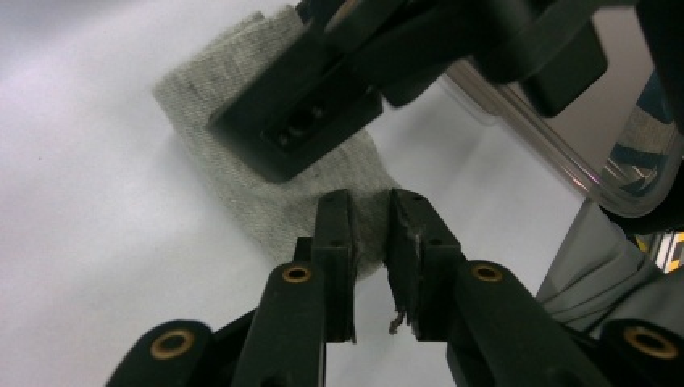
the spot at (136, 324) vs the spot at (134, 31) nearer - The spot at (136, 324).
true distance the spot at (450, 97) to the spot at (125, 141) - 13.9 centimetres.
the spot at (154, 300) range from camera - 11.1 centimetres.
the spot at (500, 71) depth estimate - 7.2 centimetres.
